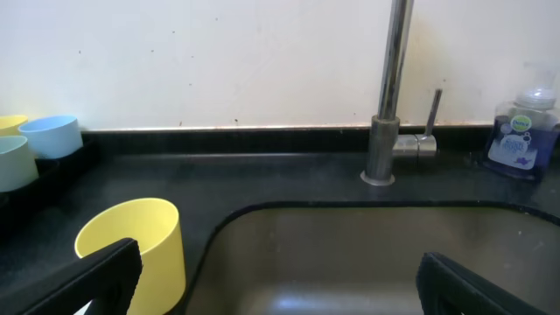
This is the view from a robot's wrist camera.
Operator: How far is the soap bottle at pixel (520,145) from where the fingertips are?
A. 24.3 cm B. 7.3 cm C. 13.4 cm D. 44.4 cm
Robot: D. 44.4 cm
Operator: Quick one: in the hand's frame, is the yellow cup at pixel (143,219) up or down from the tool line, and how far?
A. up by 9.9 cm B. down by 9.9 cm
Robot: B. down by 9.9 cm
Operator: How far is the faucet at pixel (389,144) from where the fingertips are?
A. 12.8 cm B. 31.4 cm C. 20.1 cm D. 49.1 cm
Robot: B. 31.4 cm
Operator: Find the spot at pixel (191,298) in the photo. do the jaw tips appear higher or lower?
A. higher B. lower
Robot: A. higher
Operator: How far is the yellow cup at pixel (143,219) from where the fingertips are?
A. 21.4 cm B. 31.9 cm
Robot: A. 21.4 cm
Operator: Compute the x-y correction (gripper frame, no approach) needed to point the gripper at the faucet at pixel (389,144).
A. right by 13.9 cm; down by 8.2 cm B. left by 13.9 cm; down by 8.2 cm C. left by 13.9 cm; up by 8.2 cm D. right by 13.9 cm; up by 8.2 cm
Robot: A. right by 13.9 cm; down by 8.2 cm
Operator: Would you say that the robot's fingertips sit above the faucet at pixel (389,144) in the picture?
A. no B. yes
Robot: A. no
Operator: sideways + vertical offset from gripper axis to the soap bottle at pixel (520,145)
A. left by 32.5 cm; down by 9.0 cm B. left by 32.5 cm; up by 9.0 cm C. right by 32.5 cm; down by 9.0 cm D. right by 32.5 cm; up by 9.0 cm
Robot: C. right by 32.5 cm; down by 9.0 cm
